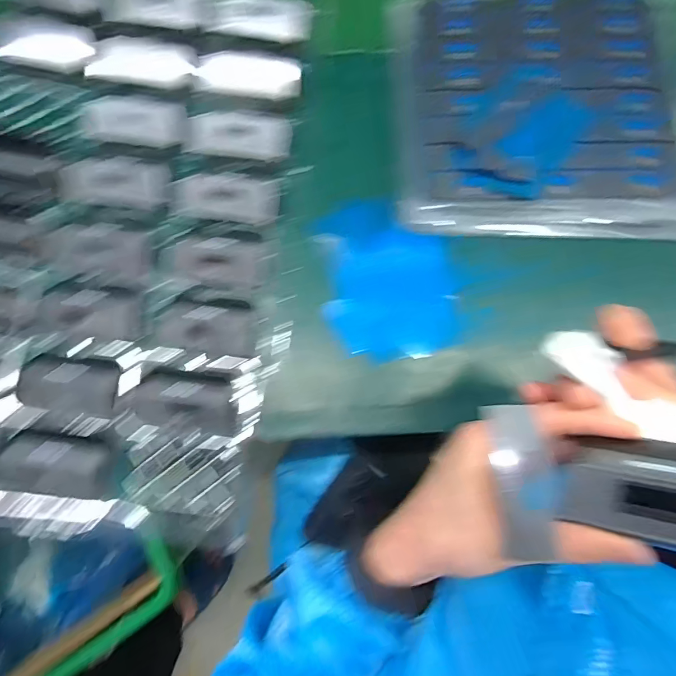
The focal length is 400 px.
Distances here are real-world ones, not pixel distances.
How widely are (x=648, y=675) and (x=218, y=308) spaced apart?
315 mm

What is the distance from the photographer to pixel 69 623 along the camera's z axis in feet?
1.983

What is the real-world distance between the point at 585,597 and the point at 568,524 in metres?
0.048

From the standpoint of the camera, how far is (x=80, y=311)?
30.4cm

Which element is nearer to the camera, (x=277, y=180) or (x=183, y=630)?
(x=277, y=180)

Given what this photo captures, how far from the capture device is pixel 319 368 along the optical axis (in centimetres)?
33.0

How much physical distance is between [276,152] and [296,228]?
0.220 ft

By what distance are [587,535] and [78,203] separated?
410mm

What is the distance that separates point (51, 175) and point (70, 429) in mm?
213

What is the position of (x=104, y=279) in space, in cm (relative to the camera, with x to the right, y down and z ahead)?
(-18.5, -4.5, 30.9)

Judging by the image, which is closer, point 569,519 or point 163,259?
point 569,519

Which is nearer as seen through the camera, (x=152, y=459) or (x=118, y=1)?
(x=152, y=459)

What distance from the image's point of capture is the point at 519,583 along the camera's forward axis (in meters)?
0.218

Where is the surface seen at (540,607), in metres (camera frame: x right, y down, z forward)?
(0.101, 0.137, 0.202)

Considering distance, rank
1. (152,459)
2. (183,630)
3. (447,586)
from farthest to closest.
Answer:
(183,630)
(152,459)
(447,586)

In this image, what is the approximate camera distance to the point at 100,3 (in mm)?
359

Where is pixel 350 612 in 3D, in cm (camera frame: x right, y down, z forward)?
(0.6, 15.4, 22.0)

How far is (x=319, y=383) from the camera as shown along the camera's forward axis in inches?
12.88

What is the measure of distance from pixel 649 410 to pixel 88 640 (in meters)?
0.597

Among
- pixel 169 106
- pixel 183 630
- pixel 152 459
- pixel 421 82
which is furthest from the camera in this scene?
pixel 183 630

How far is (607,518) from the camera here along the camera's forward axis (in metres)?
0.183

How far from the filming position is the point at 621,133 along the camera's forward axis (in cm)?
36.9

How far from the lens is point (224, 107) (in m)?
0.347
